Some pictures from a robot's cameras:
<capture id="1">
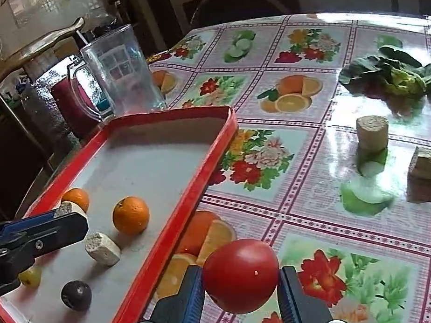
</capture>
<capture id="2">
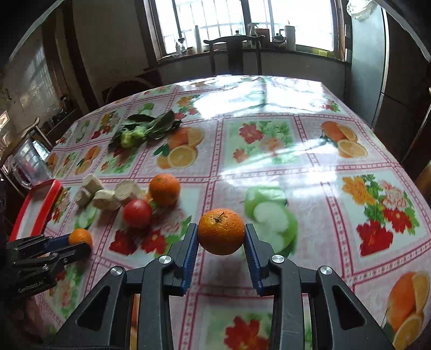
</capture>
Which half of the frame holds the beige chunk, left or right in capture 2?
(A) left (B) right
(A)
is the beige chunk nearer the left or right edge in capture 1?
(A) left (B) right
(B)
